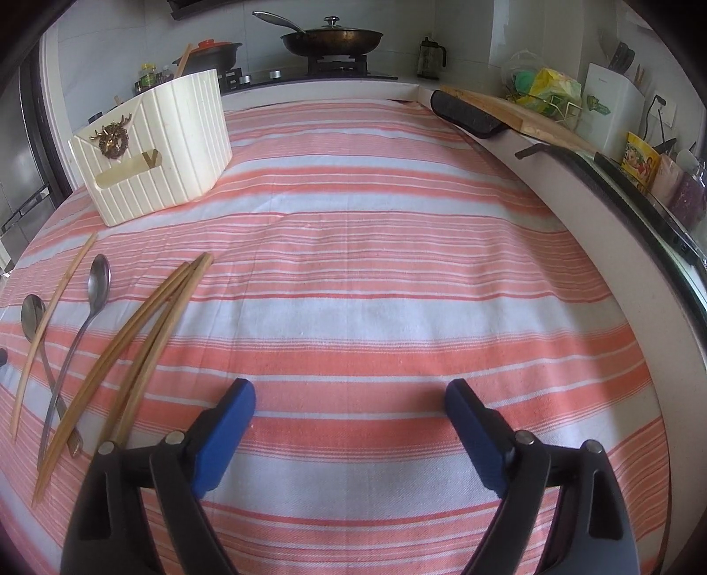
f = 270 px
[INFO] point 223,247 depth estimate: 0.175m.
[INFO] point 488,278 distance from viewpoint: 0.155m.
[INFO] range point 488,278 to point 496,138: 0.239m.
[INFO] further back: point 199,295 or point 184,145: Point 184,145.
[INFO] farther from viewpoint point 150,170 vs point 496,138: Point 496,138.
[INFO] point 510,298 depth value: 0.145m.
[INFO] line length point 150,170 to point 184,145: 0.043m.
